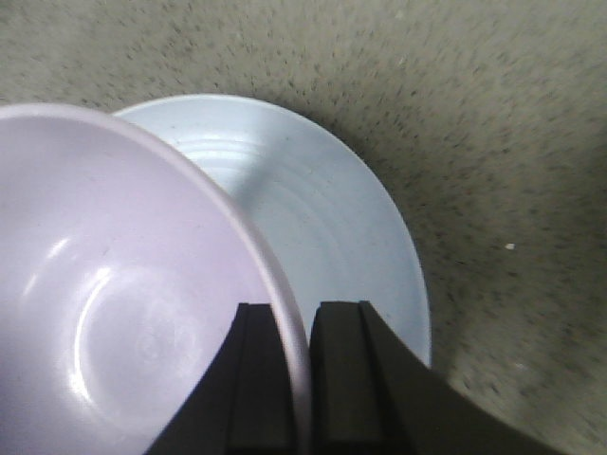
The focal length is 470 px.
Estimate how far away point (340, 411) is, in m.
0.079
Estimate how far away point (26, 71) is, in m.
0.289
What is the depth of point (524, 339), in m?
0.205
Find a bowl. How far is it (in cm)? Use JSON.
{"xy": [131, 261], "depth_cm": 15.4}
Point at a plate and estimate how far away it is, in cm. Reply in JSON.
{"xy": [332, 225], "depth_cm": 22.2}
